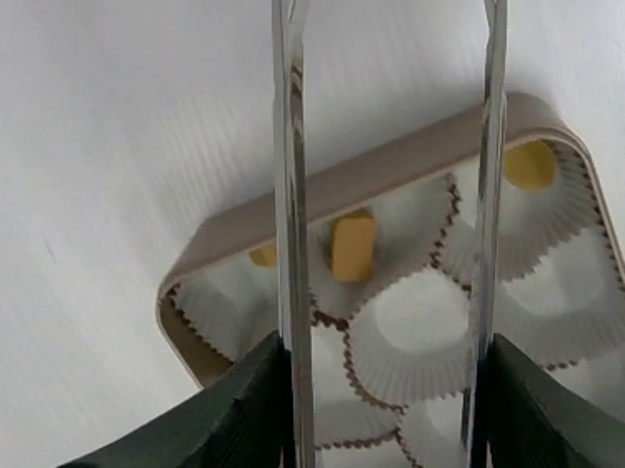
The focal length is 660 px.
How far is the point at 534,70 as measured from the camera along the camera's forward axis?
27.3 centimetres

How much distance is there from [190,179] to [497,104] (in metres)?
0.142

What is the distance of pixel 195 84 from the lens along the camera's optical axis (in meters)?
0.293

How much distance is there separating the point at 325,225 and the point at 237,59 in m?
0.080

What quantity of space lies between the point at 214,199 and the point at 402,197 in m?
0.089

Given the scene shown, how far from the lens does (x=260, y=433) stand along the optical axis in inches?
4.09

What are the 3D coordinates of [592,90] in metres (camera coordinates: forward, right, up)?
(0.273, 0.121, 0.062)

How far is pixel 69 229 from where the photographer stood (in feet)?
1.076

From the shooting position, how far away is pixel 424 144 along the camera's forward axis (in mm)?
270

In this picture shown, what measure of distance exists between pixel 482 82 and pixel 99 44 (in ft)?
0.533

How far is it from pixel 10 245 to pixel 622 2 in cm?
29.9

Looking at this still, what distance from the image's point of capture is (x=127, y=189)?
316 mm

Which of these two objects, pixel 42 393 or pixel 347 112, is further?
pixel 42 393

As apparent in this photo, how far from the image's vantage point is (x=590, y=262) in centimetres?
29.5

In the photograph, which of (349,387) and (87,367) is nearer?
(349,387)

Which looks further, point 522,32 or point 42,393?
point 42,393

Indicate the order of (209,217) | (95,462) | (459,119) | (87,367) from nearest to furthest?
1. (95,462)
2. (459,119)
3. (209,217)
4. (87,367)

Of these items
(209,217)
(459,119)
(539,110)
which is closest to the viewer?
(539,110)

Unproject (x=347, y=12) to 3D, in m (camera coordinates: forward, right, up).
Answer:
(0.274, 0.015, 0.091)

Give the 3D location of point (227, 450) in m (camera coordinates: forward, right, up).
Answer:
(0.088, -0.011, -0.029)

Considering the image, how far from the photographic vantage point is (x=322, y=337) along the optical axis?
0.303 m

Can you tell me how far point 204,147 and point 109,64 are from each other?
51mm

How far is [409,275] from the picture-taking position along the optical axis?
0.924ft
